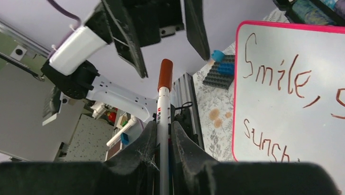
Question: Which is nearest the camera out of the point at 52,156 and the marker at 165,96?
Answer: the marker at 165,96

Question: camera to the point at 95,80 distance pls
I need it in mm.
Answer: roughly 537 mm

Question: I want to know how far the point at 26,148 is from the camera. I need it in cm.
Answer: roughly 207.1 cm

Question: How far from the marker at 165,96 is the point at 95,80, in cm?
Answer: roughly 43.2 cm

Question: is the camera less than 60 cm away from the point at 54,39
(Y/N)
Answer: N

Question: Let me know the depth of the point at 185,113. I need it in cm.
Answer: roughly 74.2 cm

